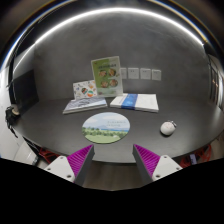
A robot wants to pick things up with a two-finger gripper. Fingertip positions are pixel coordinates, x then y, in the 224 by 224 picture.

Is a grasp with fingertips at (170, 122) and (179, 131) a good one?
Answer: No

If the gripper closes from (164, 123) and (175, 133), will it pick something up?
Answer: Yes

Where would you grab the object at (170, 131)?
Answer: [[161, 124], [175, 134]]

